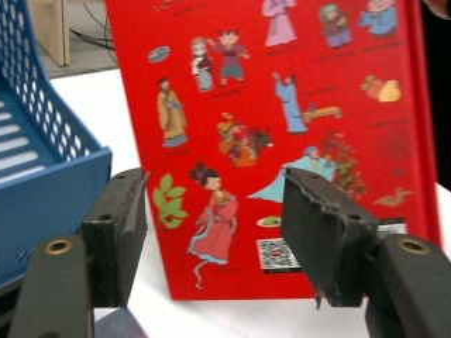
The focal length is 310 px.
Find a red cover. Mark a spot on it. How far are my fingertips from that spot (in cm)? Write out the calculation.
Where the fingertips would meet: at (215, 189), depth: about 11.4 cm
Red cover: at (274, 83), depth: about 18.4 cm
Forward = object depth - fingertip depth = 18.4 - 11.4 = 7.0 cm
Right of the fingertips: about 4.1 cm
Down from the fingertips: about -5.9 cm
Straight-line distance = sqrt(forward^2 + right^2 + down^2) = sqrt(7.0^2 + 4.1^2 + (-5.9)^2) = 10.0 cm
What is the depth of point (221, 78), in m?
0.193
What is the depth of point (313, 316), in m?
0.257
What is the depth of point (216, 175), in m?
0.204
